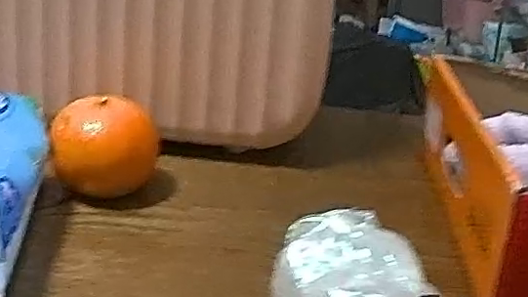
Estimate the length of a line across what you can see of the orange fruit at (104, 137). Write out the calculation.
True size: about 5.9 cm
Edges: (101, 95), (109, 199)
Size in pixels = sqrt((109 - 101)^2 + (199 - 95)^2) = 104 px
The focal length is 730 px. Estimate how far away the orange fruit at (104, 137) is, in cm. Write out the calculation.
Depth = focal length * true size / size in pixels = 730 * 5.9 / 104 = 41.4 cm
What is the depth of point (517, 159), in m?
0.36
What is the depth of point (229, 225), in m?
0.40
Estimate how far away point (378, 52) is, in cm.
121.6
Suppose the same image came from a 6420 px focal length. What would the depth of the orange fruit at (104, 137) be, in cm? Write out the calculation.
Depth = focal length * true size / size in pixels = 6420 * 5.9 / 104 = 364.2 cm
